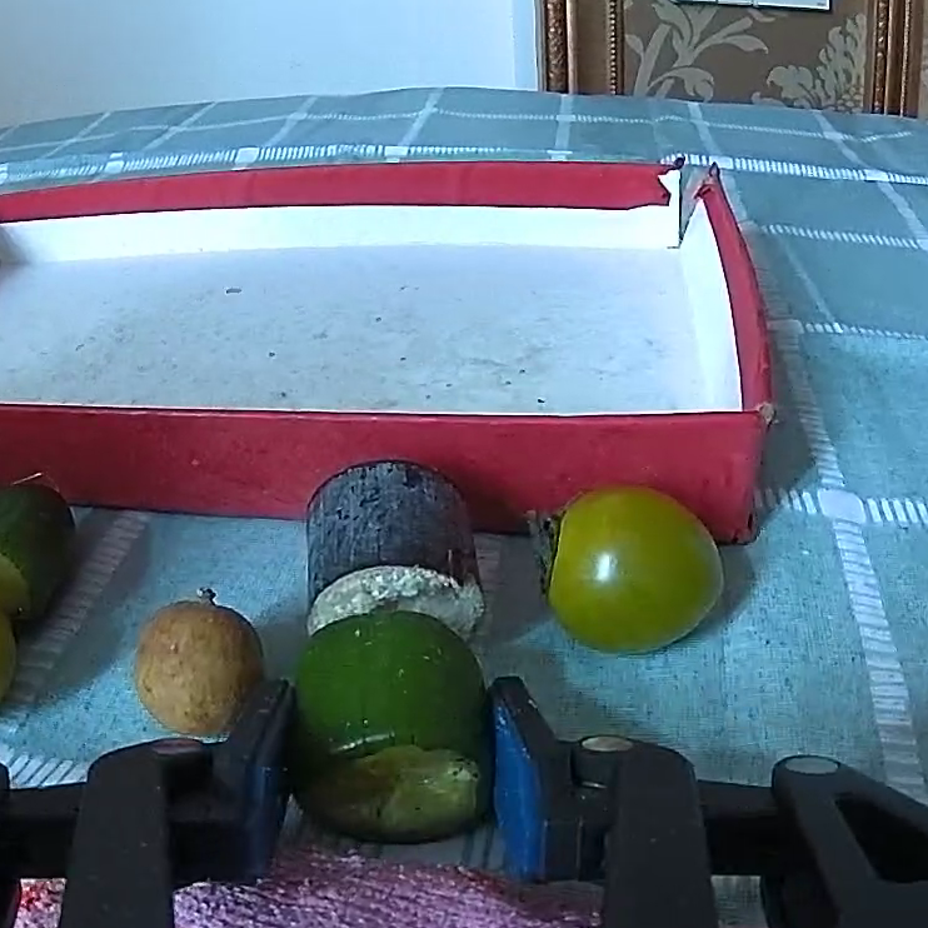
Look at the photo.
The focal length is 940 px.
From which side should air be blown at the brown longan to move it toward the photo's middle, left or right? left
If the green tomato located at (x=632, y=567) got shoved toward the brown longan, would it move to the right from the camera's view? no
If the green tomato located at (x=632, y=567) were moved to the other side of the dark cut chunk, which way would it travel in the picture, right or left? left
